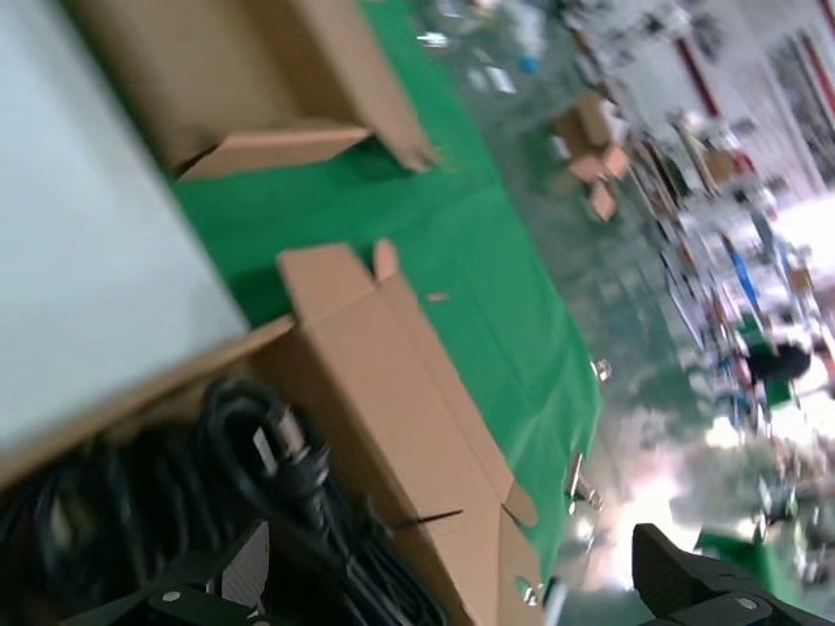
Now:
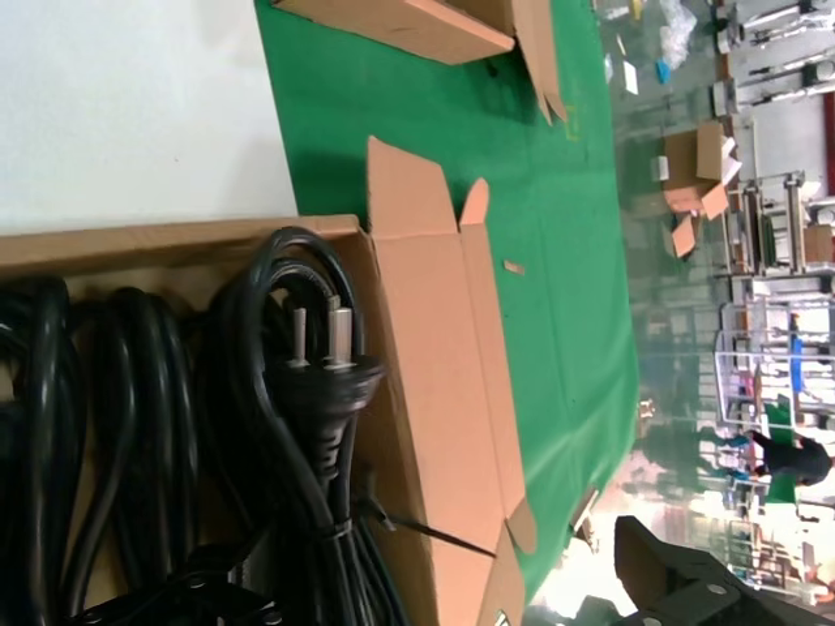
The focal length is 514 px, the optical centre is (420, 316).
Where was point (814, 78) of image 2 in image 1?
[659, 27]
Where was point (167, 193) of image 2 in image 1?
[149, 349]
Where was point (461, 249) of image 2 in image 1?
[385, 301]
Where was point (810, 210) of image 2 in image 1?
[701, 138]
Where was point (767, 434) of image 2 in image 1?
[745, 348]
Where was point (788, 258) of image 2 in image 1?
[699, 185]
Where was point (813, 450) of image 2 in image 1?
[790, 348]
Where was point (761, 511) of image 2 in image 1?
[767, 418]
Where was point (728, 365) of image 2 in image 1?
[687, 299]
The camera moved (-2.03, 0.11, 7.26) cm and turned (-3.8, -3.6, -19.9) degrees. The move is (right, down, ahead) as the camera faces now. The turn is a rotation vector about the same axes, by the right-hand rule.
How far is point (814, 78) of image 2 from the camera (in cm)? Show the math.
Match in image 1: (659, 27)
Lens distortion: small
Without the rotation = (659, 27) rotated by (3.8, 3.6, 19.9) degrees = (806, 82)
Disparity in x = 806 - 814 = -8 px, too small to triangulate
Estimated depth ≈ 496.9 cm
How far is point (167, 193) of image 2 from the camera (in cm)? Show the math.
Match in image 1: (149, 349)
Lens distortion: small
Without the rotation = (149, 349) rotated by (3.8, 3.6, 19.9) degrees = (198, 229)
Disparity in y = 229 - 193 = 36 px
Pixels from centre = 229 - 316 = -87 px
Depth = (focal length · move down - pixels from centre · move ahead) / disparity = (514 · 0.11 - (-87) · 7.26) / 36 = (56.54 - (-631.62)) / 36 = 688.16 / 36 = 19.1 cm
